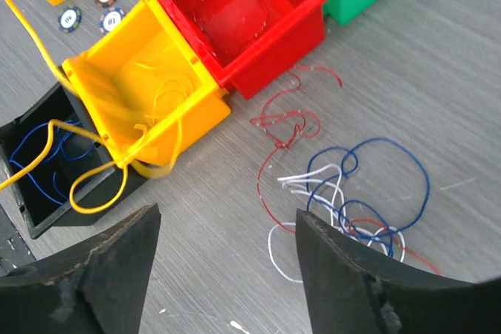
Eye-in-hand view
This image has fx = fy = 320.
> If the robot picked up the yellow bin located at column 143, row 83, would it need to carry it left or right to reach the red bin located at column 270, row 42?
right
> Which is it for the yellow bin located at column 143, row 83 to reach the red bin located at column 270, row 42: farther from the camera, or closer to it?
closer
